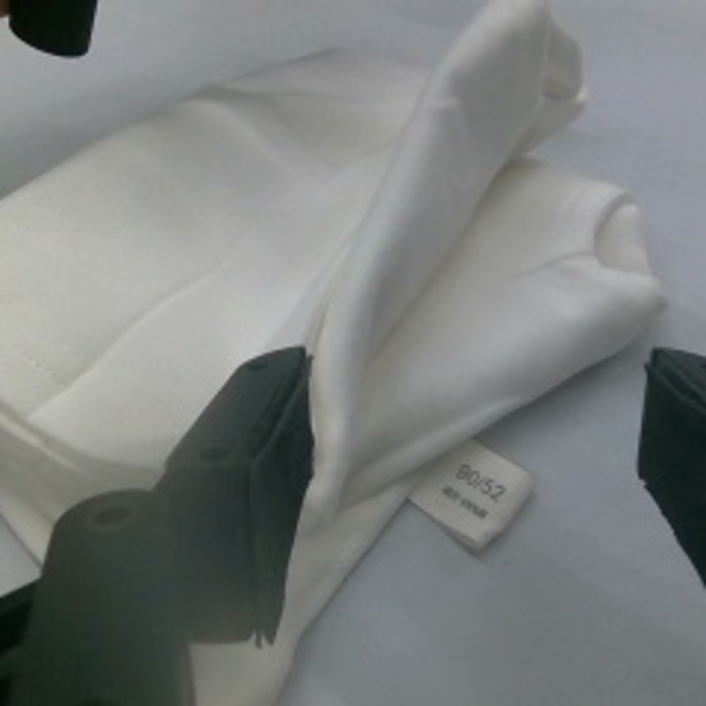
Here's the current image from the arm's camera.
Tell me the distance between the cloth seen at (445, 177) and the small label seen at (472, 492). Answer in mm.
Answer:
That's roughly 75 millimeters.
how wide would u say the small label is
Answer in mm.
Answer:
Somewhere near 22 millimeters.
